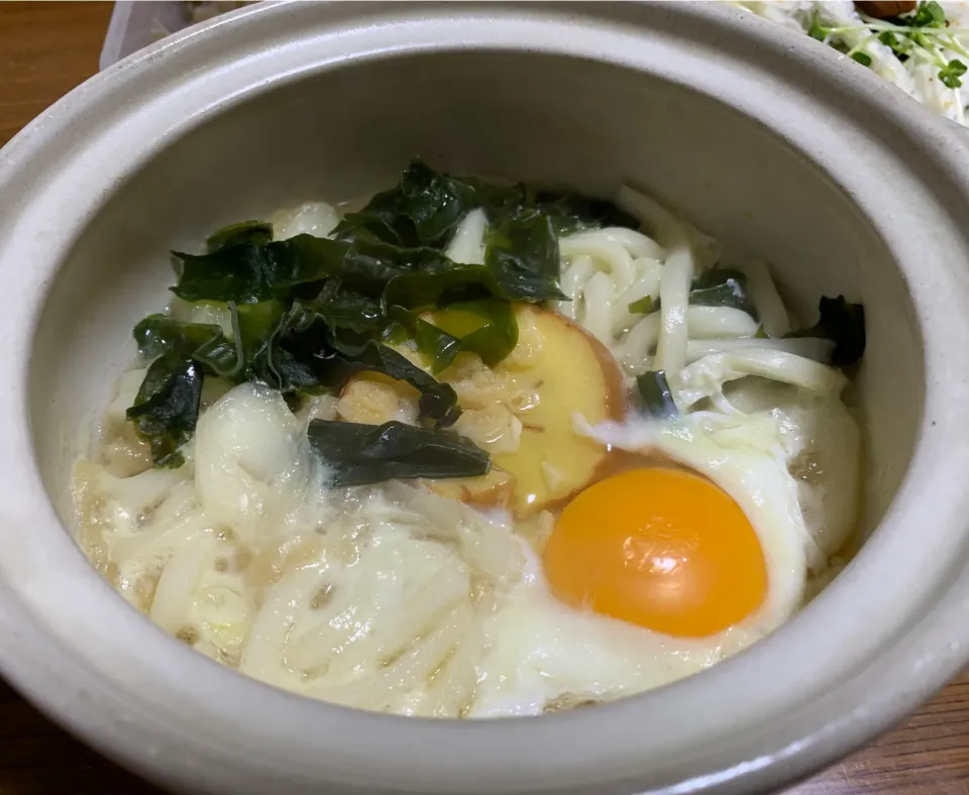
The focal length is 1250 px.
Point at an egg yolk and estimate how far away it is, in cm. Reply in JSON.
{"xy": [657, 554], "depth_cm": 22.2}
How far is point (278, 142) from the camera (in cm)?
26.6
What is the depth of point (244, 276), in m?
0.256
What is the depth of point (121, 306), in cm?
25.1
